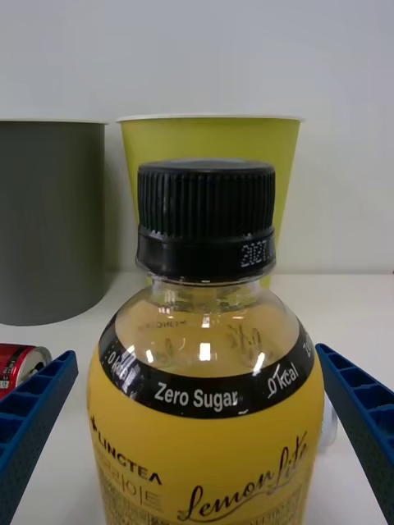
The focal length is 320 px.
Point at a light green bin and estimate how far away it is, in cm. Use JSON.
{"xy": [209, 138], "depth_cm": 27.8}
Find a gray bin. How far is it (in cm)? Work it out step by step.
Pixel: (52, 221)
Endpoints: (54, 121), (54, 321)
Size in the image = 321 - 121 = 200 px
Physical size: about 22.9 cm
Distance = focal length * physical size / size in the image = 320 * 22.9 / 200 = 36.6 cm
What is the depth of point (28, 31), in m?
0.392
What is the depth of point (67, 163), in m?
0.334
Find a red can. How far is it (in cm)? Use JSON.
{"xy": [18, 366], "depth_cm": 24.7}
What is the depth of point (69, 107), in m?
0.425
